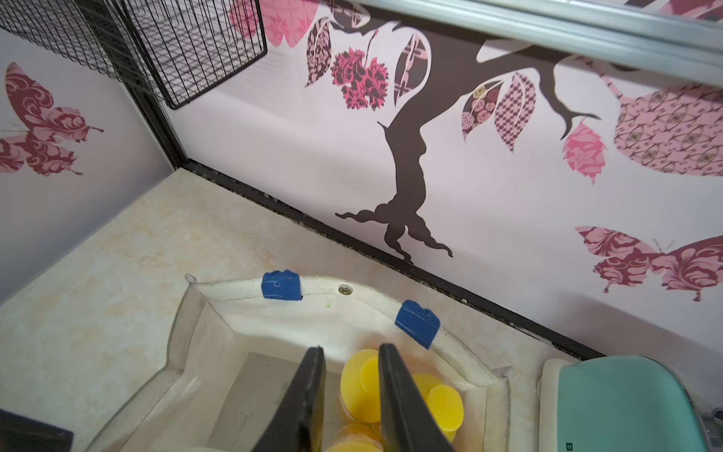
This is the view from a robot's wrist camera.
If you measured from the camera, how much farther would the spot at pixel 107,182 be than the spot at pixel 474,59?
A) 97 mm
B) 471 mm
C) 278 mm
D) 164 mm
C
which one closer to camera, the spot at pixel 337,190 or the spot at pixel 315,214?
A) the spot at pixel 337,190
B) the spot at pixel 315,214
A
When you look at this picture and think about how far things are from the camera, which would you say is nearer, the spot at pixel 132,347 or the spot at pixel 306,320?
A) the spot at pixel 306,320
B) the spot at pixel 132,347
A
